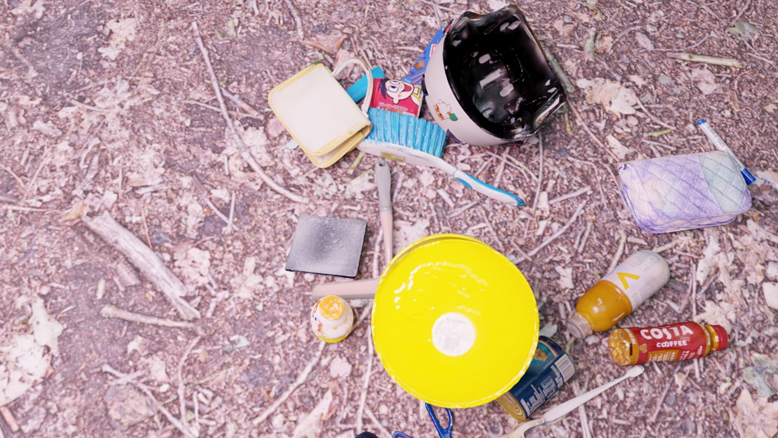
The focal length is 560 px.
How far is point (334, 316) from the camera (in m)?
0.785
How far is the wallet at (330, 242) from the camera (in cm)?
88.9
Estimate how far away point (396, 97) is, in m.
0.957
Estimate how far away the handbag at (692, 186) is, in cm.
96.1
